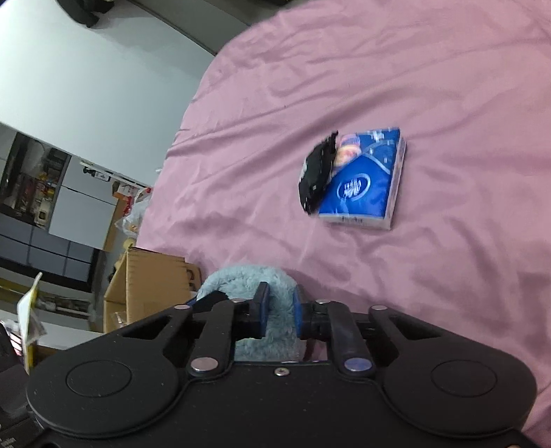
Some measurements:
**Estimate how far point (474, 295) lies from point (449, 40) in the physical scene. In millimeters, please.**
219 mm

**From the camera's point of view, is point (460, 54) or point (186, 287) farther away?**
point (186, 287)

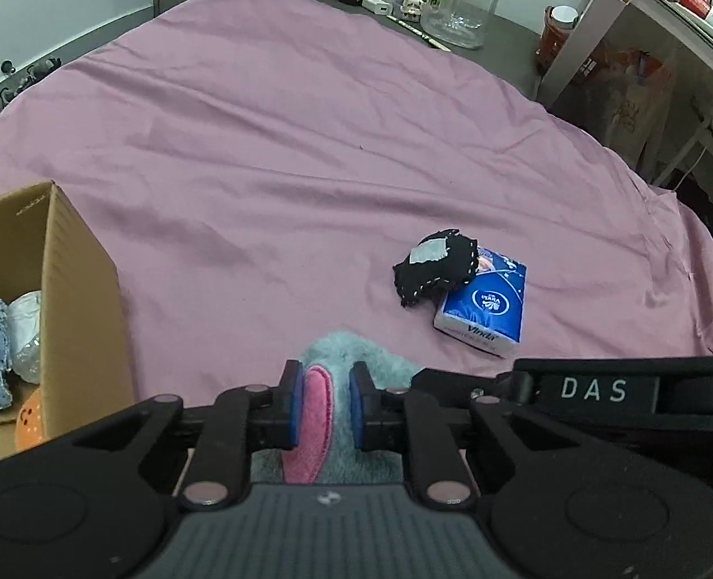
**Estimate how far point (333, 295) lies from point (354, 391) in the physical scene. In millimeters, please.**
128 mm

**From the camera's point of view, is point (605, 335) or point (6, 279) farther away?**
point (605, 335)

